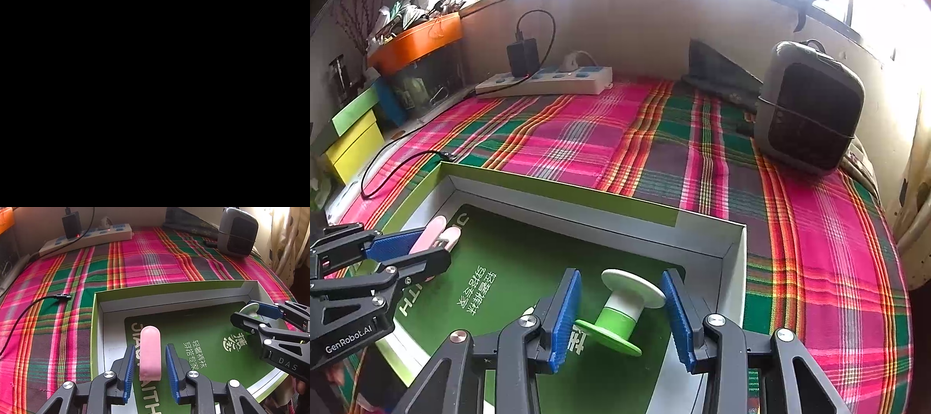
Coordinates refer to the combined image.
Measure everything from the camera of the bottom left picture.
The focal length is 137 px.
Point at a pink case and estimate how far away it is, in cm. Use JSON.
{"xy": [150, 354], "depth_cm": 10.9}
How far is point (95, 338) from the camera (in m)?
0.112
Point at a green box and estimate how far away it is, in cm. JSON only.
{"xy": [96, 330], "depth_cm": 12.2}
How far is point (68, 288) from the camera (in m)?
0.192
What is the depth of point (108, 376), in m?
0.076
